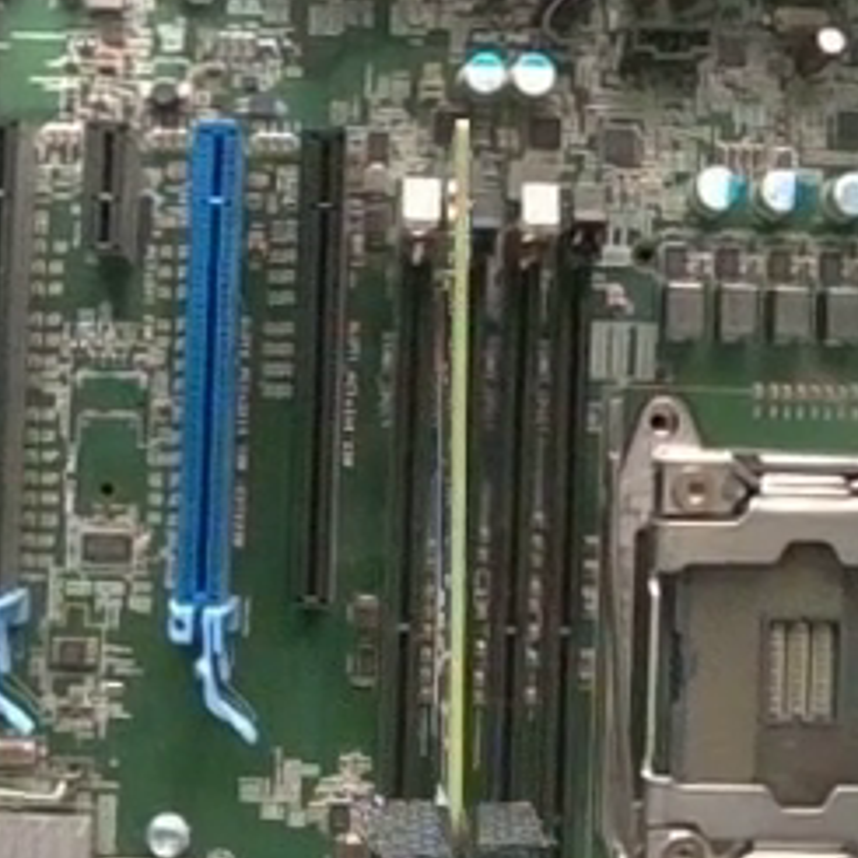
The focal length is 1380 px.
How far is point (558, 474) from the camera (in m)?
0.266
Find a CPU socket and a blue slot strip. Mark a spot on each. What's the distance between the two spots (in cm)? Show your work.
CPU socket: at (803, 667), depth ≈ 26.6 cm
Blue slot strip: at (204, 365), depth ≈ 25.9 cm
Difference in the image plane ≈ 12.9 cm
Depth difference = 26.6 − 25.9 = 0.7 cm
Total distance = √(difference in the image plane² + depth difference²) = √(12.9² + 0.7²) = 12.9 cm
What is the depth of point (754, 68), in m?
0.272
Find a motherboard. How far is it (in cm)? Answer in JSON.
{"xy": [110, 509], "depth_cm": 26.6}
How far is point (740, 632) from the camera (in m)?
0.265
